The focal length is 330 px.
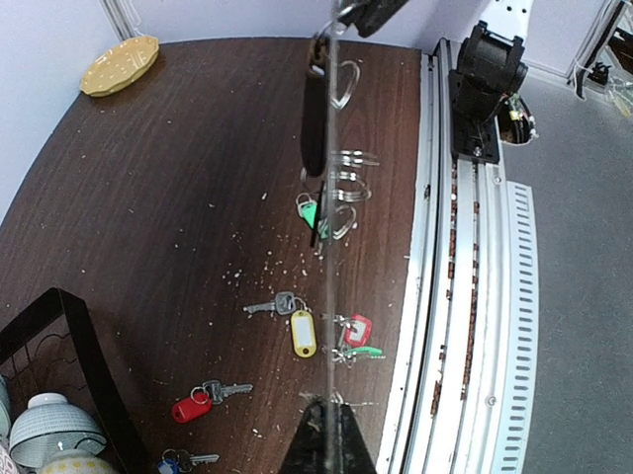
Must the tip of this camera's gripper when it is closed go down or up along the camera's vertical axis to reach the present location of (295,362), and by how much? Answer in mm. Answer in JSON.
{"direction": "down", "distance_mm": 65}

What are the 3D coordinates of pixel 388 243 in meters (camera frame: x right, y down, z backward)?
(0.070, -0.004, -0.370)

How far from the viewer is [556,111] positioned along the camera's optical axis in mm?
455

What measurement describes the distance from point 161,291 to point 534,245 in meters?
0.454

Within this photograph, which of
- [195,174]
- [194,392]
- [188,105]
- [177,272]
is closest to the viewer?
[194,392]

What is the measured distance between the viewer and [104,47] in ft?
1.863

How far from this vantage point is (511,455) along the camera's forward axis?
0.864 ft

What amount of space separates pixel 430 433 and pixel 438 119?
0.410 m

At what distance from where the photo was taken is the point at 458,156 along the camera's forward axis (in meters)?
0.411

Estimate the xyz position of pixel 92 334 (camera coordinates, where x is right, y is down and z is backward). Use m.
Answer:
(-0.266, 0.100, -0.306)

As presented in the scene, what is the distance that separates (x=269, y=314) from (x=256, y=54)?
46.6 cm

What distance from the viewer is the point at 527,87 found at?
47.9 centimetres

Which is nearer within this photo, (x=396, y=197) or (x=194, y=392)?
(x=194, y=392)

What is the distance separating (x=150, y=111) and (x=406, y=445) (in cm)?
60.7

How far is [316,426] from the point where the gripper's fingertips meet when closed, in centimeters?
1.9

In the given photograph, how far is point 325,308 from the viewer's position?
0.340 m

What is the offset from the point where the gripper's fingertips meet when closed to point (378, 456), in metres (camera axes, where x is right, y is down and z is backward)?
(0.050, 0.153, -0.185)

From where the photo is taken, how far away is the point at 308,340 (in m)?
0.326

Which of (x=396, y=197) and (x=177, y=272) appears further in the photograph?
(x=396, y=197)

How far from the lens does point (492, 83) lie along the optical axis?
335mm

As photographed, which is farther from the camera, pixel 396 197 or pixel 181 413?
pixel 396 197

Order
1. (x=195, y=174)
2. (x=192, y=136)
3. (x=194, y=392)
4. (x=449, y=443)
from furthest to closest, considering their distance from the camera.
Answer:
1. (x=192, y=136)
2. (x=195, y=174)
3. (x=194, y=392)
4. (x=449, y=443)

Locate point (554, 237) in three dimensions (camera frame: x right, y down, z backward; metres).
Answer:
(0.294, -0.012, -0.360)

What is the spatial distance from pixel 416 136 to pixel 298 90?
7.78 inches

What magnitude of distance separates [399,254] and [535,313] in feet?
0.580

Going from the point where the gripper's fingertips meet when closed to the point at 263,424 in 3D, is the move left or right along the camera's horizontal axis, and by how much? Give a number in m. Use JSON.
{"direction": "left", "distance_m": 0.063}

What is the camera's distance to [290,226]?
382mm
